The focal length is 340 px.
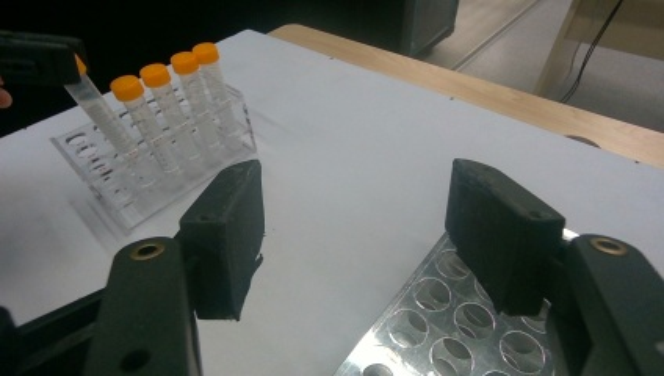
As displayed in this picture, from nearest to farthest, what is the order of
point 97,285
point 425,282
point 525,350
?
point 525,350 < point 425,282 < point 97,285

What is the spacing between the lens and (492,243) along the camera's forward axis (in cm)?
8.2

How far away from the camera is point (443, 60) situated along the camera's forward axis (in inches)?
75.53

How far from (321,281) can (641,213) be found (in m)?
0.285

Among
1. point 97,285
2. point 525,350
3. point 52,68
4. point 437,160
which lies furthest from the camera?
point 437,160

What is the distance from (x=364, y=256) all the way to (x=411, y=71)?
0.352 m

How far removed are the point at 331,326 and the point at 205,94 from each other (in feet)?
0.782

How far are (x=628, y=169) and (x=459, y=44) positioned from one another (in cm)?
196.3

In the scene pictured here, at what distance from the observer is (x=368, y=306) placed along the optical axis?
0.253 meters

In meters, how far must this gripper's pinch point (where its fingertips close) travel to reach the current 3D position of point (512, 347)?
0.113

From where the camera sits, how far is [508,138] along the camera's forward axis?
1.231ft

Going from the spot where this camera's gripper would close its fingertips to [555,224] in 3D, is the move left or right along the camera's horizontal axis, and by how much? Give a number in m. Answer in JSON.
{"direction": "right", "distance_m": 0.038}

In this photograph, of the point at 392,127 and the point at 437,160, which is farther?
the point at 392,127

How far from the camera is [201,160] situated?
338 mm

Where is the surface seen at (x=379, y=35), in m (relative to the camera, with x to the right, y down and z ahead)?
(0.215, -0.682, 1.517)

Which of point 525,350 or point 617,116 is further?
point 617,116

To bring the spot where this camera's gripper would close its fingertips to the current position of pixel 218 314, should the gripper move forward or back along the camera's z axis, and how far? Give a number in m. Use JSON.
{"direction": "back", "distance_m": 0.037}

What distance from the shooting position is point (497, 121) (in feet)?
1.300

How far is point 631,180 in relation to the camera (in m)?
0.324

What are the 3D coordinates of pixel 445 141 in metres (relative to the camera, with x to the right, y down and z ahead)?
(0.126, -0.051, 0.376)

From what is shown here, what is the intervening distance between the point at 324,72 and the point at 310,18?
3.026ft

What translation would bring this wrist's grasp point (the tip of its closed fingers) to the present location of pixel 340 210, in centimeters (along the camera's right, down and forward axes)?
(-0.1, 1.5, 20.4)

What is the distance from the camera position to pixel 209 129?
1.073 feet

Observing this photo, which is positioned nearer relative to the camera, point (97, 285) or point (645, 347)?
point (645, 347)

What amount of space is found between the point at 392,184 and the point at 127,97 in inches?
9.40

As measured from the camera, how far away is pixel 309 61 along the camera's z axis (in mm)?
519

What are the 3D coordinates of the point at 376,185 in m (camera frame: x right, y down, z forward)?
(0.044, -0.002, 0.336)
